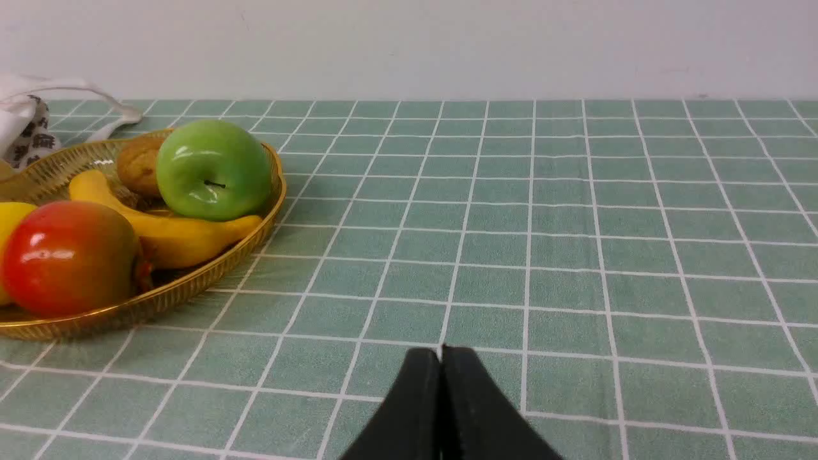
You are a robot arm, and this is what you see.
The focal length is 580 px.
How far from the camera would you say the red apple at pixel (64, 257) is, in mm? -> 322 mm.
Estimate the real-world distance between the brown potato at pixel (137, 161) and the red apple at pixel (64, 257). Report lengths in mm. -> Just about 154 mm.
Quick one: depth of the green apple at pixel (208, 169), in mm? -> 399 mm.
